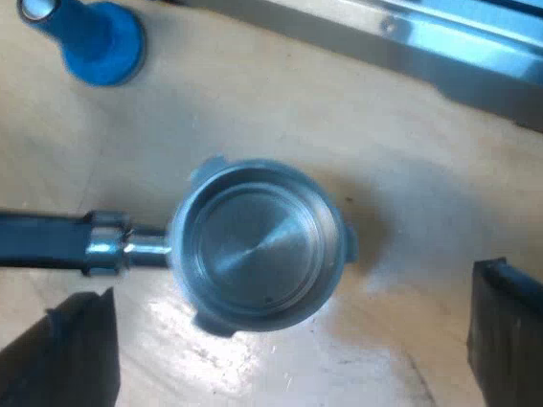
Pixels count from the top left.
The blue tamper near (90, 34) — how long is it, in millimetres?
Looks like 72 millimetres.
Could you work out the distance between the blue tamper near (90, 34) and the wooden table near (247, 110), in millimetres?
Roughly 92 millimetres in a straight line.
